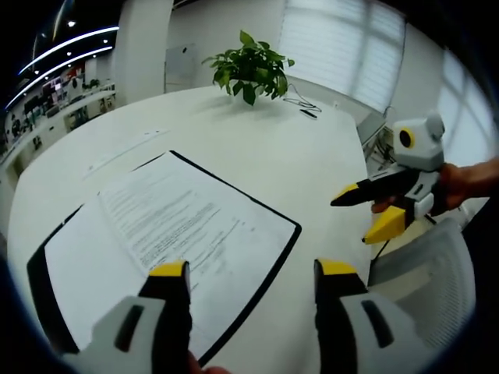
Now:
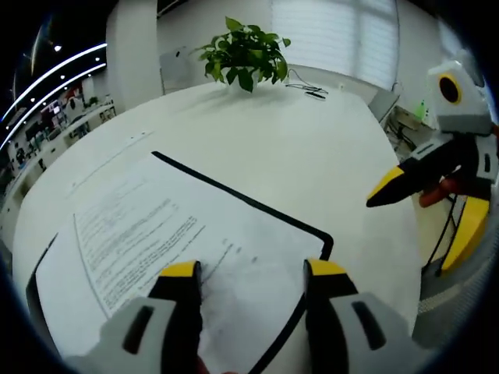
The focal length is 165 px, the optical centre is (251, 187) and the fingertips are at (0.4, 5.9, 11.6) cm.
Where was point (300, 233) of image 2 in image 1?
[282, 221]
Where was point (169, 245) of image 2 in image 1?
[195, 220]
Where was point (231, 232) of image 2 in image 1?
[238, 214]
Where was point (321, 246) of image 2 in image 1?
[292, 232]
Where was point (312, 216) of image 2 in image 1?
[290, 212]
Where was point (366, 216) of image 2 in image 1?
[330, 214]
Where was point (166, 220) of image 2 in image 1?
[191, 204]
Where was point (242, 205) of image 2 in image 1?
[244, 199]
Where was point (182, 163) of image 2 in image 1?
[197, 164]
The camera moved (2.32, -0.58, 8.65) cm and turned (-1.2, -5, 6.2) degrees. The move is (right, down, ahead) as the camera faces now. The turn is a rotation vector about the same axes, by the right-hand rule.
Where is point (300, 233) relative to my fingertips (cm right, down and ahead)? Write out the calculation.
Same point in image 1: (282, 221)
Lens distortion: too large to triangulate
Depth ≈ 14.1 cm
Right of the camera ≈ 4.5 cm
Down from the camera ≈ 4.2 cm
Offset = (right, down, depth) - fingertips = (4.5, 4.2, 14.1) - (0.4, 5.9, 11.6) = (4.1, -1.7, 2.5) cm
Between the fingers? no
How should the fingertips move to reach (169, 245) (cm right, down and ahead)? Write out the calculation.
Same point in image 1: (195, 220)
Lens distortion: too large to triangulate
Depth ≈ 13.0 cm
Right of the camera ≈ -7.4 cm
Down from the camera ≈ 5.3 cm
Offset = (right, down, depth) - fingertips = (-7.4, 5.3, 13.0) - (0.4, 5.9, 11.6) = (-7.8, -0.6, 1.4) cm
Between the fingers? no
